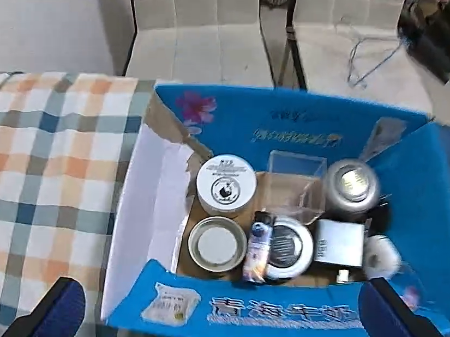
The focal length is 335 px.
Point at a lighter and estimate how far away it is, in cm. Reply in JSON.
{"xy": [257, 246], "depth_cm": 35.3}
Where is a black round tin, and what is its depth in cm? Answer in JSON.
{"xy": [287, 247], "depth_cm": 36.6}
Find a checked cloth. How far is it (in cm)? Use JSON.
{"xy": [27, 165], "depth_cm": 43.3}
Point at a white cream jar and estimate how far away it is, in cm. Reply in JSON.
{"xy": [225, 183], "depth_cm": 38.1}
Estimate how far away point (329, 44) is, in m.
0.953
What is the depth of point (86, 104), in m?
0.479
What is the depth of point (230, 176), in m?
0.384
